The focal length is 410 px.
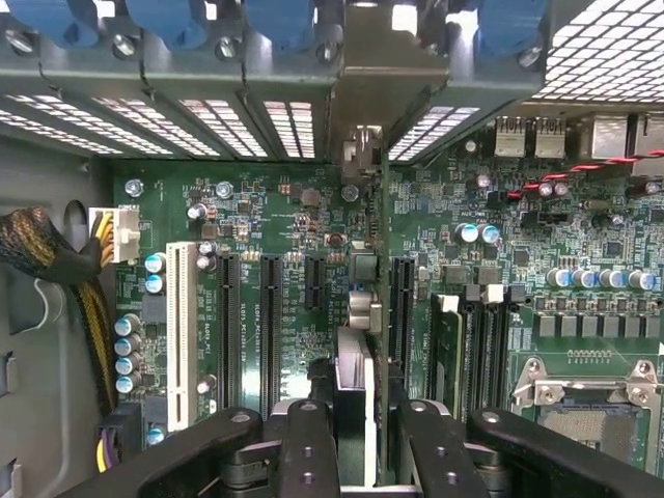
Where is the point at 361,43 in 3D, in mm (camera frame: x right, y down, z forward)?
(6, -42, 81)

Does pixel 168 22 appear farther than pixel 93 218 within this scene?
No

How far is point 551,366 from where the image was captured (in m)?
0.200

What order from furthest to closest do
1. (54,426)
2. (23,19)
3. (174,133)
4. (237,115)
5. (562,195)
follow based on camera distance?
(562,195) → (54,426) → (174,133) → (237,115) → (23,19)

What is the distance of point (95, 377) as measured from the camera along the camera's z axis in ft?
0.618

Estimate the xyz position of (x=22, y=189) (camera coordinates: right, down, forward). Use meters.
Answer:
(-0.108, -0.023, 0.142)

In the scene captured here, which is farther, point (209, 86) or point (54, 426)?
point (54, 426)

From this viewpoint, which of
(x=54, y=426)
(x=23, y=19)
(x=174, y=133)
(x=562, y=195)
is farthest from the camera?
(x=562, y=195)

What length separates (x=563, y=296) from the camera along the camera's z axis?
198mm

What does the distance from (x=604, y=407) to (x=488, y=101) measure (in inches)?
7.23

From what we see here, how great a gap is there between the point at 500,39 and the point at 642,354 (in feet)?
0.648

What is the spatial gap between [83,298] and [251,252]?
0.241 feet

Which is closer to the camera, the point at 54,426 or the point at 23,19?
the point at 23,19

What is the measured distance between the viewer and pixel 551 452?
8.5 centimetres

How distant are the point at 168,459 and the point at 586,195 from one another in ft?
0.672

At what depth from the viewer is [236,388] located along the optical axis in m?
0.196

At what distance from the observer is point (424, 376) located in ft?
0.651

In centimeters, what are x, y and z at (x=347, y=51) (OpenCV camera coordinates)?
(0.3, -4.0, 8.1)

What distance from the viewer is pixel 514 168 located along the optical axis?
193 millimetres

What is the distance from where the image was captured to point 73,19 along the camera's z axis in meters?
0.072

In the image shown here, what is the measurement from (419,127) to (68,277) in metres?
0.123

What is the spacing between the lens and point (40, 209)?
0.130m

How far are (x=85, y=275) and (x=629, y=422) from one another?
0.254 meters
